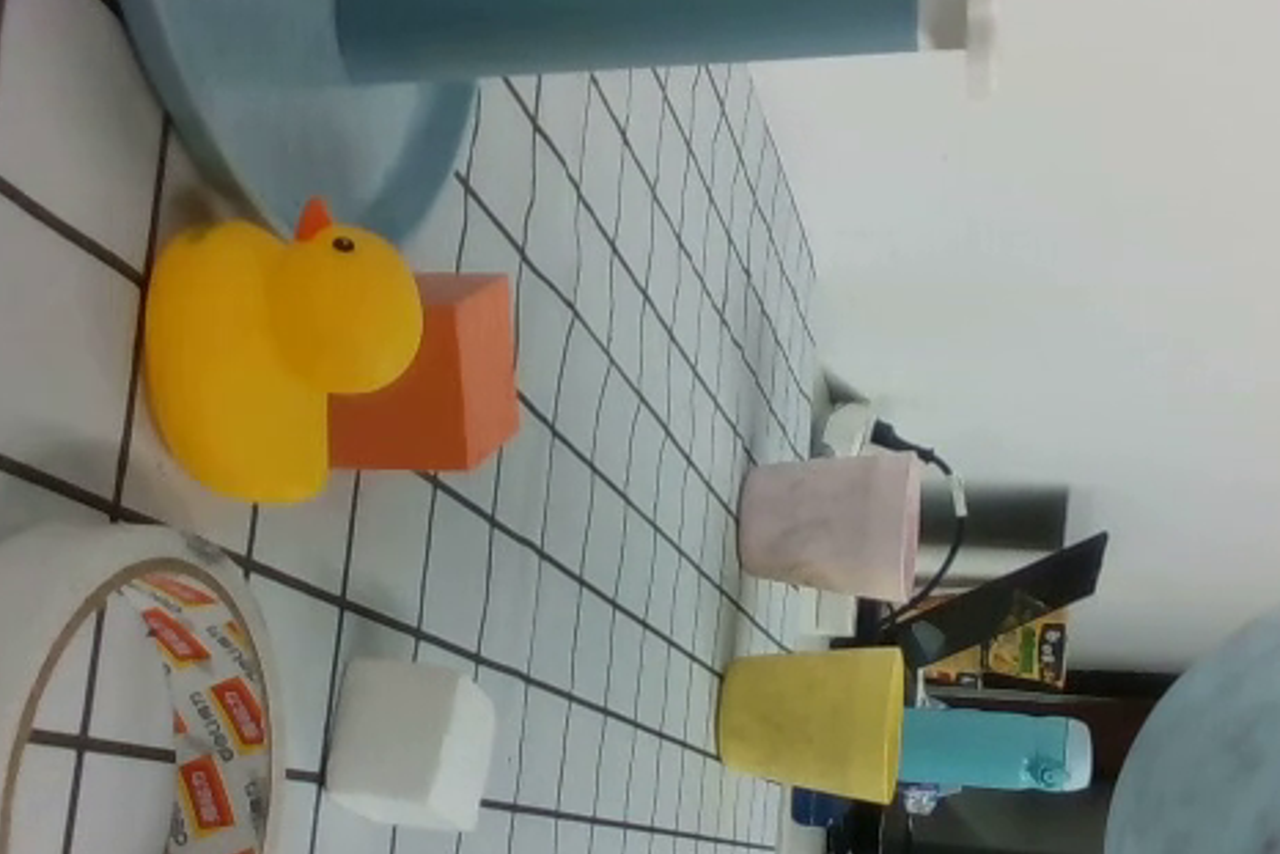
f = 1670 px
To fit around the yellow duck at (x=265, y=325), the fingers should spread 1.5 inches.
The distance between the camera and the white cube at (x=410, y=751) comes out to 14.8 inches.
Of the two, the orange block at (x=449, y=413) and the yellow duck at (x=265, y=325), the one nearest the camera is the yellow duck.
